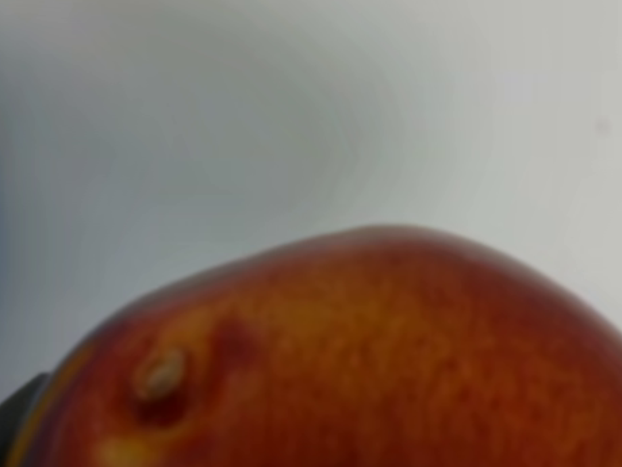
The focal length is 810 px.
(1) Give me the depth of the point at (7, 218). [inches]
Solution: 10.5
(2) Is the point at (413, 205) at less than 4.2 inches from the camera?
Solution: No.
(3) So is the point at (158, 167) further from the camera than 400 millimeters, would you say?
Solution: No.
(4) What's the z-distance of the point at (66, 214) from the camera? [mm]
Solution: 264
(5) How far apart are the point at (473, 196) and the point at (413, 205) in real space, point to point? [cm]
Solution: 1.9
